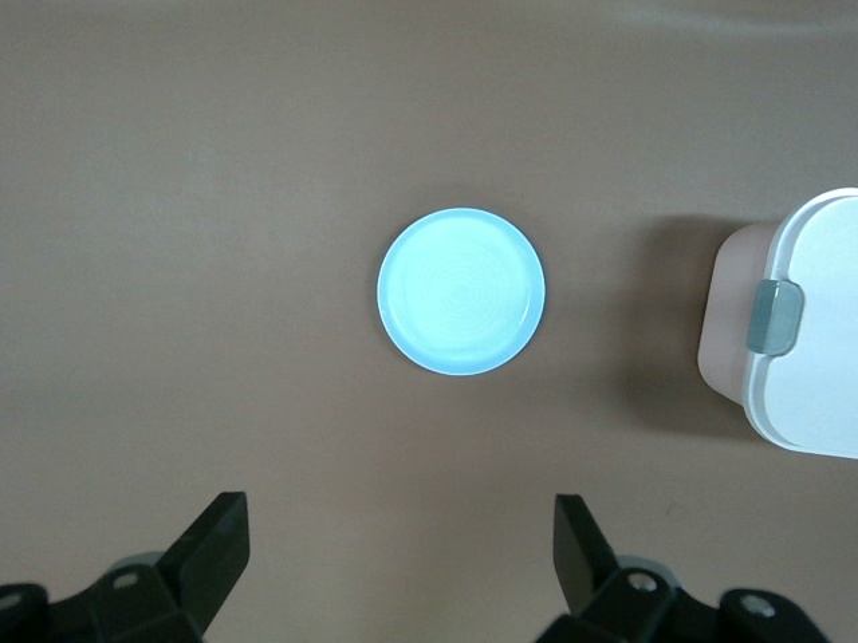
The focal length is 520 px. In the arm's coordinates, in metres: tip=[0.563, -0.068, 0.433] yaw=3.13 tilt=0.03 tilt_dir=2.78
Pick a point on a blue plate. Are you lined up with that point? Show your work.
Blue plate: at (460, 280)
Going straight down, the gripper lands at: (412, 344)
Error right in the picture: about 0.056 m
Error up in the picture: about 0.072 m
Picture right, in the arm's axes = (cos(yaw), sin(yaw)) = (cos(3.13), sin(3.13)) = (-1.000, 0.012)
Picture up, in the arm's axes = (-sin(yaw), cos(yaw)) = (-0.012, -1.000)
Move = error right * picture right + error up * picture up = 0.056 * (-1.000, 0.012) + 0.072 * (-0.012, -1.000) = (-0.057, -0.071) m
Target = tip + move = (0.563, -0.068) + (-0.057, -0.071) = (0.506, -0.139) m
Length of the move = sqrt((-0.057)^2 + (-0.071)^2) = 0.091 m
Lined up (within 0.02 m)? 0.091 >= 0.02, so no
